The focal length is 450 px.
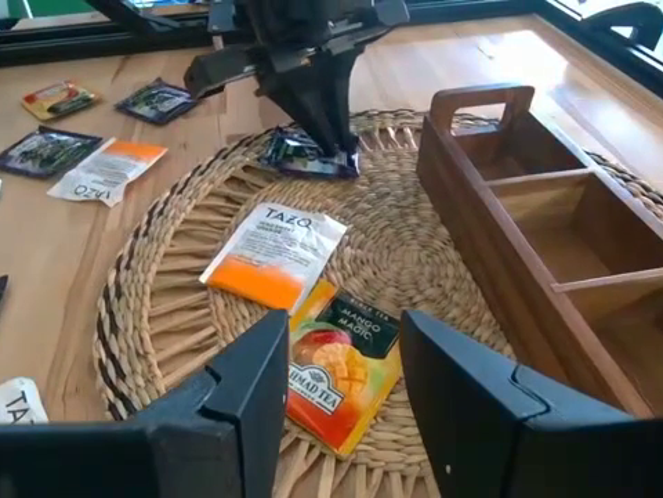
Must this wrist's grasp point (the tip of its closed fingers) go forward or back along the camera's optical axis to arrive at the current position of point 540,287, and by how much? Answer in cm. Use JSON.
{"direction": "forward", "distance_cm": 9.2}

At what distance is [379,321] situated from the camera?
24.5 cm

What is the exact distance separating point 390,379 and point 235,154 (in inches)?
9.13

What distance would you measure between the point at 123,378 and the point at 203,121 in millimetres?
272

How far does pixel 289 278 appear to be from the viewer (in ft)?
0.878

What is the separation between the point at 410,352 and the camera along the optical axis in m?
0.098

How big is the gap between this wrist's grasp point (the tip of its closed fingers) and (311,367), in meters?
0.122

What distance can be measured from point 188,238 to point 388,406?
0.564 feet

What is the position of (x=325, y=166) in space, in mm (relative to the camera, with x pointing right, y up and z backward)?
(-5, 63, -346)

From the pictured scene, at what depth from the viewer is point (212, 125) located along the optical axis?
0.415 metres

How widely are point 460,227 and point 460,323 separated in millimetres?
60

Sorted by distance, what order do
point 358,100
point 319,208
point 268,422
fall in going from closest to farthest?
point 268,422, point 319,208, point 358,100

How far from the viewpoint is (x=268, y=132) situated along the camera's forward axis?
1.275 feet

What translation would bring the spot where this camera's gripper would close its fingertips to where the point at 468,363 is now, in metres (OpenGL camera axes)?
(0.018, -0.001, 0.032)

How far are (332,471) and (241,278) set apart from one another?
0.122 meters

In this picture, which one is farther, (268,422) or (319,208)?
(319,208)

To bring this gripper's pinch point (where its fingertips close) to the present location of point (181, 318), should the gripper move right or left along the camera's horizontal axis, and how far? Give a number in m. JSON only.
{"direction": "left", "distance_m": 0.090}

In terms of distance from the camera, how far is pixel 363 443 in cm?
19.9

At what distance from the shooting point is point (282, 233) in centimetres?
29.7

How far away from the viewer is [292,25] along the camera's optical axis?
12.45 inches

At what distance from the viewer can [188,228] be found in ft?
1.007

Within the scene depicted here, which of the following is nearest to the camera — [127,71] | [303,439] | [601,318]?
[303,439]

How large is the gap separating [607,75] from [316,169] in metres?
0.332

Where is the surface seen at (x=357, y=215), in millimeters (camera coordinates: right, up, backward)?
(17, 23, -311)

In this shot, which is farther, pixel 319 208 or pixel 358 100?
pixel 358 100

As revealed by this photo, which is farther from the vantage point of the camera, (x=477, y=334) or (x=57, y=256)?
(x=57, y=256)

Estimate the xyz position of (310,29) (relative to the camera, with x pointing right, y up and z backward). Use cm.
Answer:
(-1.5, 15.3, -31.4)
